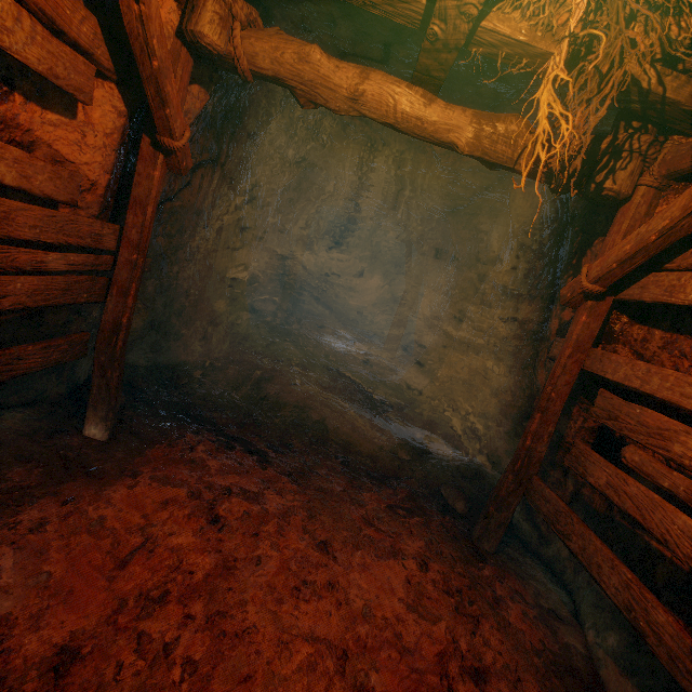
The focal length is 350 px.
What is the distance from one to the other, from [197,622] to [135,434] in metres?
2.23

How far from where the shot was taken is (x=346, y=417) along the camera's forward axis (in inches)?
228

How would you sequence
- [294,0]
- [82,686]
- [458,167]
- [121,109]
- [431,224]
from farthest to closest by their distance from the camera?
1. [431,224]
2. [458,167]
3. [294,0]
4. [121,109]
5. [82,686]

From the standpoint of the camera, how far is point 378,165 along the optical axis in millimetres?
6609

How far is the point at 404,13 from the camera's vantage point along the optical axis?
2.48 meters

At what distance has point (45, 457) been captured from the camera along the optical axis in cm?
302

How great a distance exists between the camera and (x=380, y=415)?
6.71 m

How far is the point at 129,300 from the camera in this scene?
321 centimetres

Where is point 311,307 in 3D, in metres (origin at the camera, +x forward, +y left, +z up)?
(17.34, 1.71, 1.92)

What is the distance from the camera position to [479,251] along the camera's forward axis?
7.86m

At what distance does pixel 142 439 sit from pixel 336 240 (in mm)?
14500

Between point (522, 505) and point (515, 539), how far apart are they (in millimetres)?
412

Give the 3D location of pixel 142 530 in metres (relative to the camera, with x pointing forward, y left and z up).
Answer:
(2.53, 1.49, -1.35)

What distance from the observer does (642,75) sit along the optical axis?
2.41 m

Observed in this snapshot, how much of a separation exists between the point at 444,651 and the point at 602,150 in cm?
407

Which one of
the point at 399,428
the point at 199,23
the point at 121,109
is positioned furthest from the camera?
the point at 399,428

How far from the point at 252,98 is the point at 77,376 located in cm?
457

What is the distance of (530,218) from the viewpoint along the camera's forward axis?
566cm

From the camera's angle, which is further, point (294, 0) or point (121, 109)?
point (294, 0)

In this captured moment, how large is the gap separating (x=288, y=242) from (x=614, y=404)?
10.4 m

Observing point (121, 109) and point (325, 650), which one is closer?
point (325, 650)

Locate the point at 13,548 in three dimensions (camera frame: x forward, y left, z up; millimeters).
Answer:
(2199, 2113, -1289)

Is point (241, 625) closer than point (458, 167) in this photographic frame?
Yes
